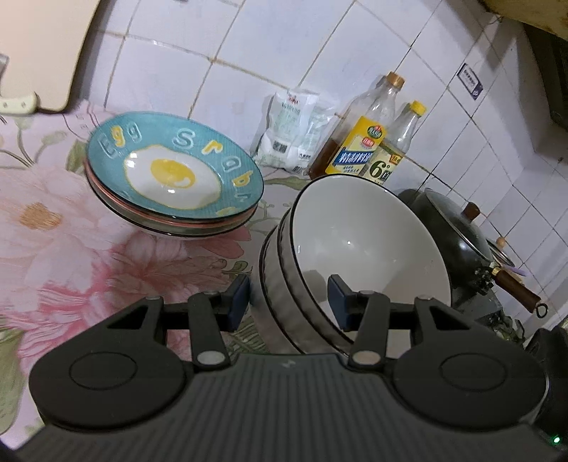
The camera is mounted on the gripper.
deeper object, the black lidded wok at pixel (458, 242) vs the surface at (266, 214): the black lidded wok at pixel (458, 242)
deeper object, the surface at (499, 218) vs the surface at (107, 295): the surface at (499, 218)
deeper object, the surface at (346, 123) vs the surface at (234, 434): the surface at (346, 123)
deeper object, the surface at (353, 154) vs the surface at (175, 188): the surface at (353, 154)
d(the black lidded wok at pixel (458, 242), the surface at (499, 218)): 76.8 cm
